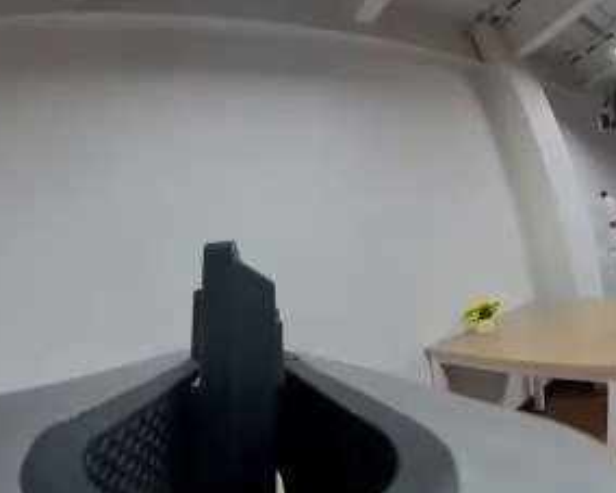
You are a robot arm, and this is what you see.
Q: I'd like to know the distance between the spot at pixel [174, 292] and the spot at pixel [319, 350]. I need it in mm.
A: Around 712 millimeters, point to point.
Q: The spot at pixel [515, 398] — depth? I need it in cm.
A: It's about 220.3 centimeters away.
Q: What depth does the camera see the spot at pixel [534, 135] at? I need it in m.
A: Estimated at 2.269 meters.
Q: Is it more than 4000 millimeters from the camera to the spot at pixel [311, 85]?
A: No.
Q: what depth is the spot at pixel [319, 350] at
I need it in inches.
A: The spot at pixel [319, 350] sits about 61.2 inches away.
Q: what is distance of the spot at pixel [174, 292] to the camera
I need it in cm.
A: That's 128.1 centimeters.
